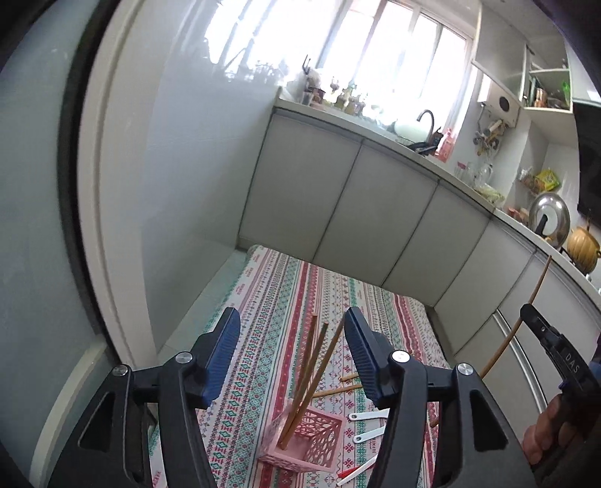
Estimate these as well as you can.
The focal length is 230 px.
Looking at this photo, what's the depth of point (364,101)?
About 126.0 centimeters
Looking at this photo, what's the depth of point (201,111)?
About 39.7 centimeters
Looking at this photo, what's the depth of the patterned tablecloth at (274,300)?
About 52.2 centimeters
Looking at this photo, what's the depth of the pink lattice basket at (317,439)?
About 24.1 centimeters
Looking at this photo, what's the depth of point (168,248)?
About 50.8 centimeters
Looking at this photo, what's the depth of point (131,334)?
About 21.8 centimeters
